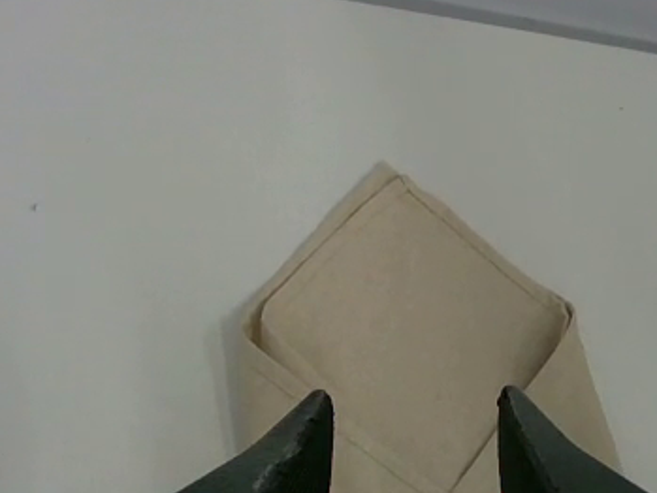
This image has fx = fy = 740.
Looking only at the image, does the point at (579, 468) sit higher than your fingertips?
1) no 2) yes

1

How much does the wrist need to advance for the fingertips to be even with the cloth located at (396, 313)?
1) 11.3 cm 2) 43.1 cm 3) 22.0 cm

3

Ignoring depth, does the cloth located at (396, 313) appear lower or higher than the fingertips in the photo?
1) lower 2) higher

2

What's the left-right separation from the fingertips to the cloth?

left 1.1 cm

